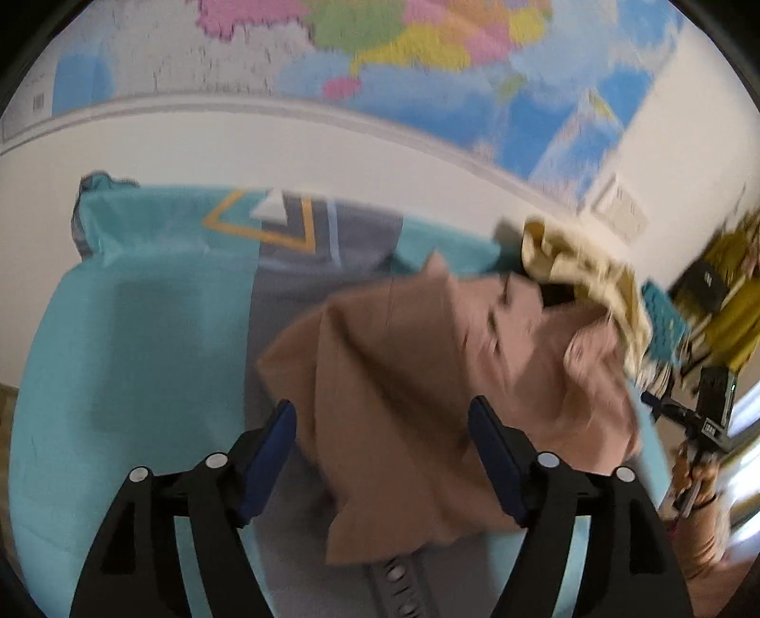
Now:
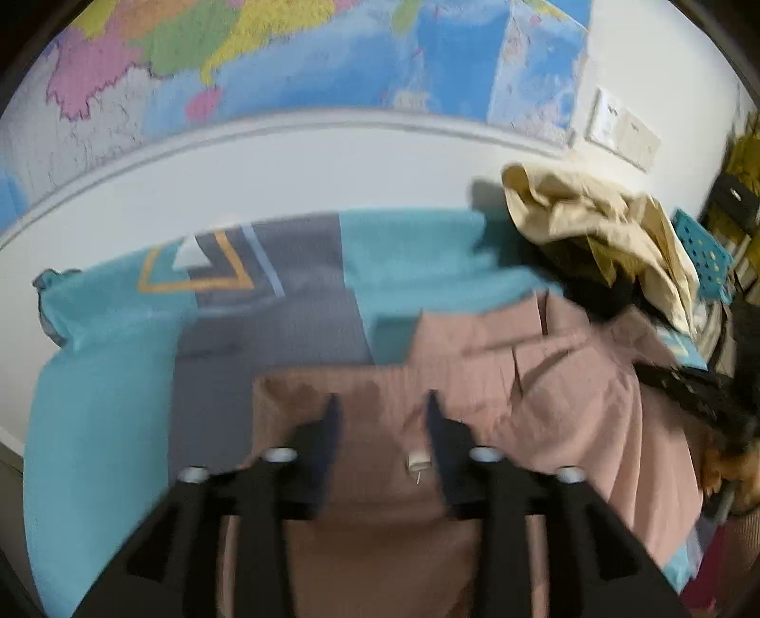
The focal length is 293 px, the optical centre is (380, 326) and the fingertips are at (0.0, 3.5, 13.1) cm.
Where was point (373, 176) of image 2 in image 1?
[438, 196]
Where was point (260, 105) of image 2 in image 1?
[384, 112]
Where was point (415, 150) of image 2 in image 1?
[473, 187]
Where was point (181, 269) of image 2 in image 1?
[257, 218]
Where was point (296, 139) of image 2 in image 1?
[398, 149]
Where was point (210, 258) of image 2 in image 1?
[288, 217]
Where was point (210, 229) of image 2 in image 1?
[296, 193]
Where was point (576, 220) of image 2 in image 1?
[570, 272]
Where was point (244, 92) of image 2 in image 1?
[377, 95]
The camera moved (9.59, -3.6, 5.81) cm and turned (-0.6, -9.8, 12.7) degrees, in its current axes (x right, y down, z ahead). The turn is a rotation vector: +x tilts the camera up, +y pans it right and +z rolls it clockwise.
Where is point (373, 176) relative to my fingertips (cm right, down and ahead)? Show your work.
Match in image 1: (438, 196)
Lens distortion: small
Without the rotation = (438, 196) rotated by (0.6, 9.8, -12.7) degrees = (460, 171)
Shift in x = 460 - 373 = 87 px
Pixels from centre = 460 - 380 = 80 px
Depth = (focal length × move right - pixels from centre × move ahead) / shift = (293 × 9.59 - 80 × 5.81) / 87 = (2809.87 - 464.8) / 87 = 2345.07 / 87 = 27.0 cm
Right of the camera ≈ -0.7 cm
Down from the camera ≈ -15.4 cm
Offset = (right, down, depth) - fingertips = (-0.7, -15.4, 27.0) - (0.0, 3.5, 13.1) = (-0.7, -18.9, 13.9) cm
Between the fingers? no
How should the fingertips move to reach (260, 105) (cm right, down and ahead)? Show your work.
Match in image 1: (384, 112)
Lens distortion: too large to triangulate
Depth ≈ 17.7 cm
Right of the camera ≈ -10.0 cm
Down from the camera ≈ -18.5 cm
Offset = (right, down, depth) - fingertips = (-10.0, -18.5, 17.7) - (0.0, 3.5, 13.1) = (-10.0, -22.0, 4.6) cm
Between the fingers? no
